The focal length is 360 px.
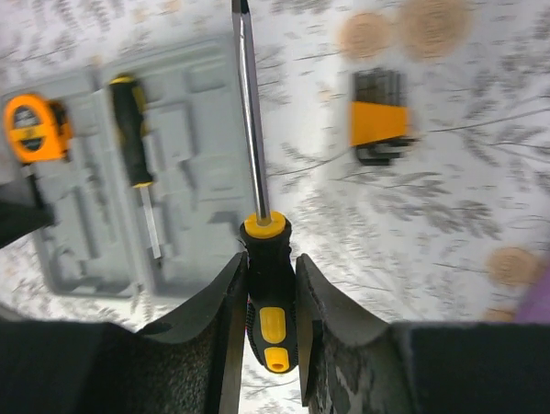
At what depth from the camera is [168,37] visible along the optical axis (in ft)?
0.918

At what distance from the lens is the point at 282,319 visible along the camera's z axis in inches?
5.58

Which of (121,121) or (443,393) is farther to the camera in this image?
(121,121)

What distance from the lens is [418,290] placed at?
254 millimetres

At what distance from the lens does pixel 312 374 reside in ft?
0.297

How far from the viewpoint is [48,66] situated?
328 mm

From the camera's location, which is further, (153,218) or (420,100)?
(153,218)

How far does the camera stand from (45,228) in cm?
36.1

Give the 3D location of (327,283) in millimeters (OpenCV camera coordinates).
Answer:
(15, 23, 106)

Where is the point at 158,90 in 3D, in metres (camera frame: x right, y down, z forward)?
(-0.094, -0.094, 0.292)

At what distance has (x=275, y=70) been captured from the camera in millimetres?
256

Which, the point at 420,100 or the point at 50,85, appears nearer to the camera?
the point at 420,100

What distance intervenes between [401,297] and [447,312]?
32mm

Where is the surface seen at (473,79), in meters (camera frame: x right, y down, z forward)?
(0.119, -0.076, 0.216)

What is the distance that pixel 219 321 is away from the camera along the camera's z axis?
8.1cm

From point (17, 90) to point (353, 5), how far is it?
1.057 feet

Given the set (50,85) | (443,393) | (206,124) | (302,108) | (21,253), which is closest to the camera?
(443,393)

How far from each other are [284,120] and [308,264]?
0.159 meters

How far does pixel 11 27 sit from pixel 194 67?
7.86 inches

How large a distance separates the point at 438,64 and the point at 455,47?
13 millimetres

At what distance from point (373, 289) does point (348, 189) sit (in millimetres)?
77

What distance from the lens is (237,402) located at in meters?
0.110

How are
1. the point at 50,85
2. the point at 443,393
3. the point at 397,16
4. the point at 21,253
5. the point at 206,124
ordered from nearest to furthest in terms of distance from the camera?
the point at 443,393 → the point at 397,16 → the point at 206,124 → the point at 50,85 → the point at 21,253
